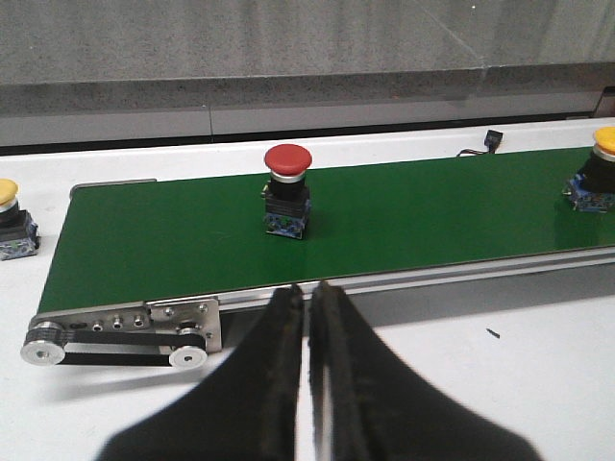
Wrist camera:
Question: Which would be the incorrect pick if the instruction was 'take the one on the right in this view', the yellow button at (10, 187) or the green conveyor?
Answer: The yellow button

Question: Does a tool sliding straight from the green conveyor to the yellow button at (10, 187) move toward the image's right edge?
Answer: No

